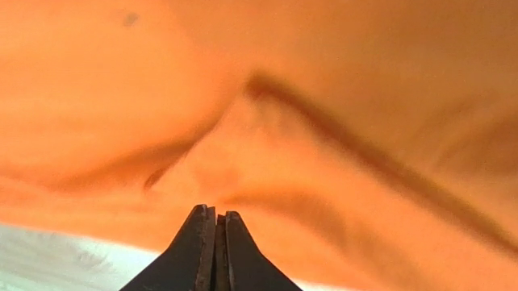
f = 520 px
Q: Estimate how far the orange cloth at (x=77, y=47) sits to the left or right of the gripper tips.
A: 4.9 cm left
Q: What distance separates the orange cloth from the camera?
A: 18.2 cm
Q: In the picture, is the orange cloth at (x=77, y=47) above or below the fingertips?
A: above
